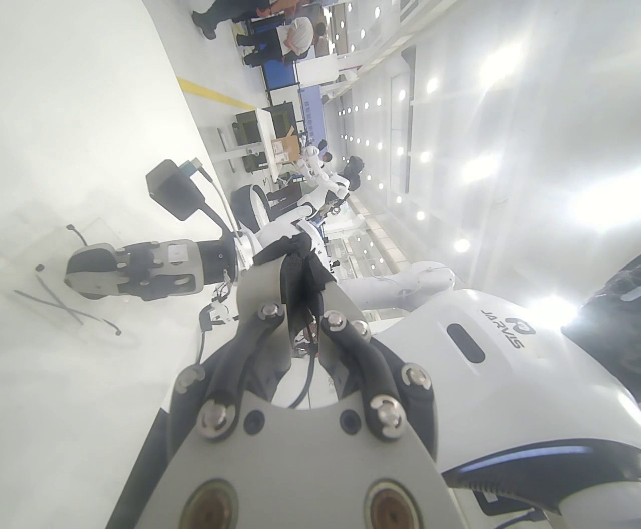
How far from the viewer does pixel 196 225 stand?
53.9cm

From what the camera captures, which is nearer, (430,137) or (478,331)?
(478,331)

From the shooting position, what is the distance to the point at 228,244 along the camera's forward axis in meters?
0.268

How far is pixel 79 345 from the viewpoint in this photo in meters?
0.253

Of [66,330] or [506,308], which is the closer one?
[66,330]

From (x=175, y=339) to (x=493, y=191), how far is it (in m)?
4.293

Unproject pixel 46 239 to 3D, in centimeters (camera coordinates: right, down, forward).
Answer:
(-28.5, -2.5, 24.3)

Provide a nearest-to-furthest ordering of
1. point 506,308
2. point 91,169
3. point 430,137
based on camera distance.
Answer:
1. point 91,169
2. point 506,308
3. point 430,137

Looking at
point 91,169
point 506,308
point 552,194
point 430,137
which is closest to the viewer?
point 91,169

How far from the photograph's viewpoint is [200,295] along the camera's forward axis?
49.8 centimetres

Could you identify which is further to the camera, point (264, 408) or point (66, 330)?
point (66, 330)

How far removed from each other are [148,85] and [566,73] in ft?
12.737

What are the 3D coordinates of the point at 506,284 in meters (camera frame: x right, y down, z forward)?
(2.991, 0.332, 3.369)

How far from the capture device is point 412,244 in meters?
5.092

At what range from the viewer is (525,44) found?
2.591 meters

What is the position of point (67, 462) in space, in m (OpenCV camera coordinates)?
(-0.242, 0.201, 0.224)

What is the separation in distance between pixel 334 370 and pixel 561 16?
166.83 inches

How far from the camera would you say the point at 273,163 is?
2.101 metres

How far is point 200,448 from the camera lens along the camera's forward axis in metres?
0.054

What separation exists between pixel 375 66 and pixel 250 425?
23.467 feet

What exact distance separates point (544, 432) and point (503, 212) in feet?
13.058

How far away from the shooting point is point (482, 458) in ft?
0.915

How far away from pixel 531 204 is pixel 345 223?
11.198ft
